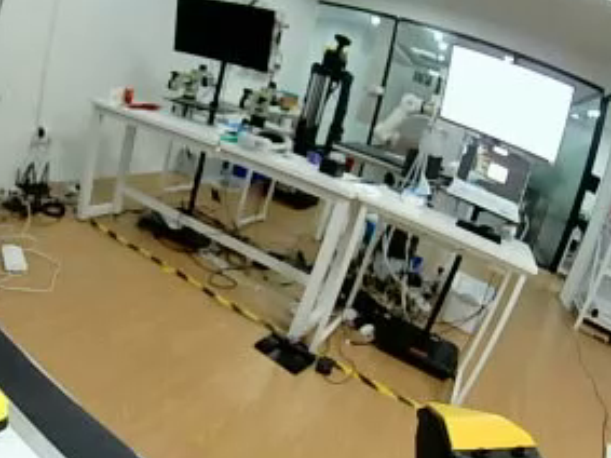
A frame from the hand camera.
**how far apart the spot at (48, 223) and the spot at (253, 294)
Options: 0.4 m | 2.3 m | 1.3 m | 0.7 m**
1.3 m

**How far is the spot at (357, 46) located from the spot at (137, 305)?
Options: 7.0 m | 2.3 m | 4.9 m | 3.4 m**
4.9 m

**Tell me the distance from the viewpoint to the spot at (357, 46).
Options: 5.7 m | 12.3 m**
5.7 m

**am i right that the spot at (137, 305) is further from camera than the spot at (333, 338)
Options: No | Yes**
No

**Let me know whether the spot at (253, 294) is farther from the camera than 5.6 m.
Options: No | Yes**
No

